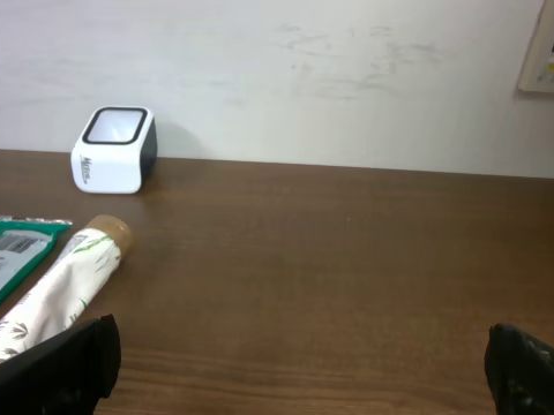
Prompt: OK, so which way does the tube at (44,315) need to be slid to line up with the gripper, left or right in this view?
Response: right

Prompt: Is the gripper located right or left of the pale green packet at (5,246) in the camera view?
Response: right

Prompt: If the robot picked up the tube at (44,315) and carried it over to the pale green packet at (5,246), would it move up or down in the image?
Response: up

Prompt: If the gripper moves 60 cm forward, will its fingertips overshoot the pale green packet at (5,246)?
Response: yep

